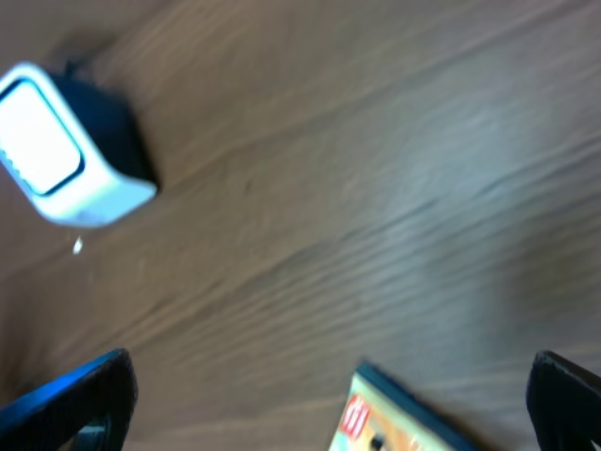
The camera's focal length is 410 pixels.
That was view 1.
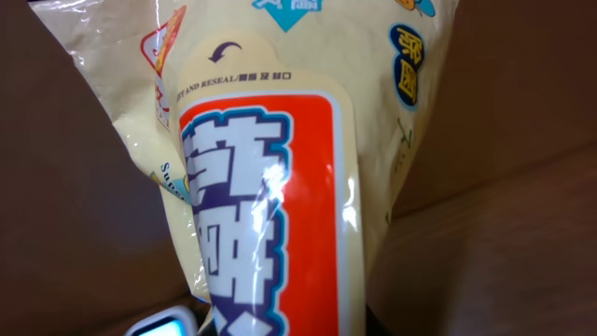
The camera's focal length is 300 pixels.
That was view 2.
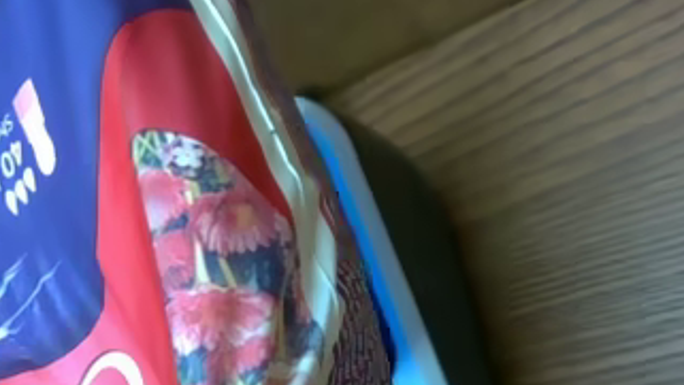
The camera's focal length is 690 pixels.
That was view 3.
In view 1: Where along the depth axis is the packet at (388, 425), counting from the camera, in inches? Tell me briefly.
Close to 11.5 inches.
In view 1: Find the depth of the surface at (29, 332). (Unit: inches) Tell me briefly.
About 19.4 inches.
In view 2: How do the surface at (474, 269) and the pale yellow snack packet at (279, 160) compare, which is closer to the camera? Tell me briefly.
the pale yellow snack packet at (279, 160)
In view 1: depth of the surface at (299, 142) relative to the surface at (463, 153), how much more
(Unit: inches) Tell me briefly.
Roughly 2.2 inches farther from the camera.
